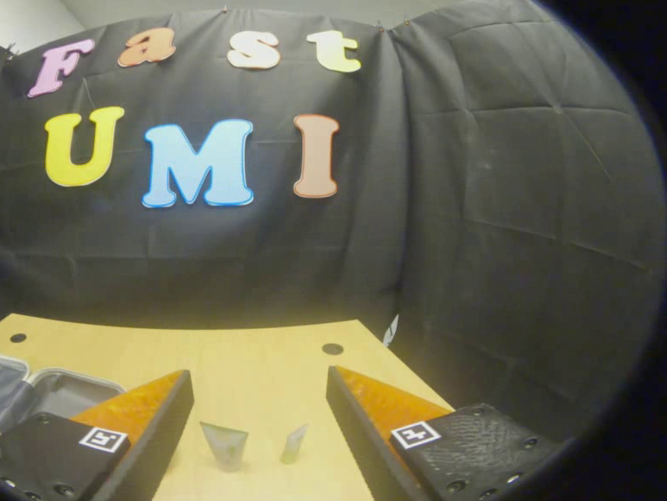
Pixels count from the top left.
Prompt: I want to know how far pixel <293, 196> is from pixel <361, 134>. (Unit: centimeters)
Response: 34.8

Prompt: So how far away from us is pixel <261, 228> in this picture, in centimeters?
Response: 79.0

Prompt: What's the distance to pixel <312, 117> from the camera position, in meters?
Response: 0.787

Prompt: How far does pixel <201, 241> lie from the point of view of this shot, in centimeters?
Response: 72.8

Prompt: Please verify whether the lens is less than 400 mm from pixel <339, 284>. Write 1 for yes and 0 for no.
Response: 0

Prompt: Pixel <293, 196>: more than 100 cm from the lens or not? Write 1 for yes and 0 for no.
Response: 0

